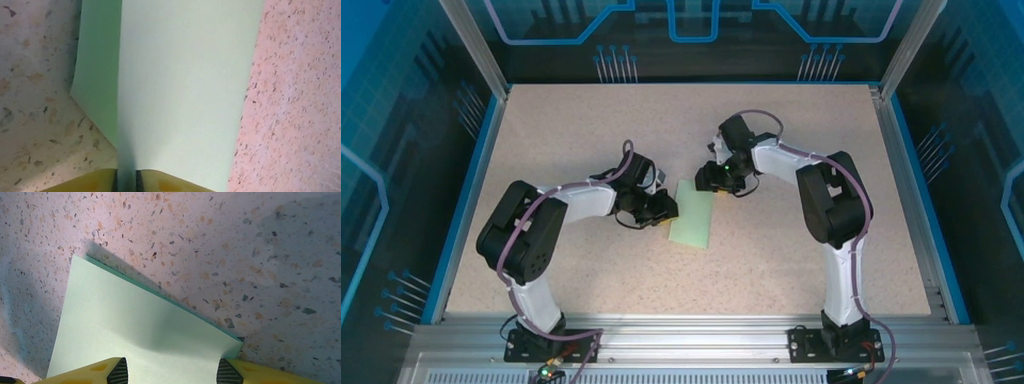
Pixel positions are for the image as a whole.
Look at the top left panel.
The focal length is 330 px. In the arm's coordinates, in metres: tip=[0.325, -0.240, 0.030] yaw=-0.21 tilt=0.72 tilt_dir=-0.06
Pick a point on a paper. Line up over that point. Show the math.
Paper: pixel (191, 14)
Spot straight below the gripper: (88, 151)
Gap right in the picture ≈ 0.044 m
Gap up in the picture ≈ 0.040 m
Picture right, in the arm's axes = (cos(yaw), sin(yaw)) = (cos(-0.21), sin(-0.21)) = (0.978, -0.208)
Picture up, in the arm's axes = (-sin(yaw), cos(yaw)) = (0.208, 0.978)
Move = gap right × picture right + gap up × picture up = 0.044 × (0.978, -0.208) + 0.040 × (0.208, 0.978) = (0.051, 0.030) m
Goal = tip + move = (0.325, -0.240) + (0.051, 0.030) = (0.376, -0.210) m
Length of the move = √(0.051² + 0.030²) = 0.059 m
Lined up to begin with (within 0.02 m)? 0.059 ≥ 0.02, so no
